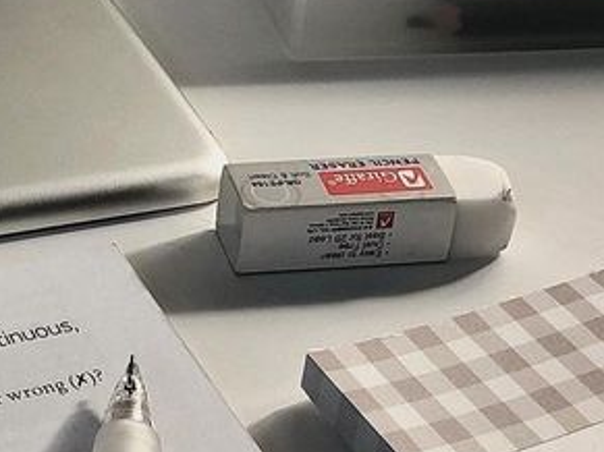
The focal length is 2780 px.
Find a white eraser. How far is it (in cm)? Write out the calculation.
Location: (362, 212)
Opposite edges: (214, 220), (515, 206)
Size in the image = sqrt((515 - 214)^2 + (220 - 206)^2) = 301 px
True size ≈ 5.6 cm
Distance = focal length * true size / size in the image = 2780 * 5.6 / 301 = 51.7 cm
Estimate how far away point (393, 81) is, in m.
0.59
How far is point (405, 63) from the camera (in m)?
0.60
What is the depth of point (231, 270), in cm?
52.0
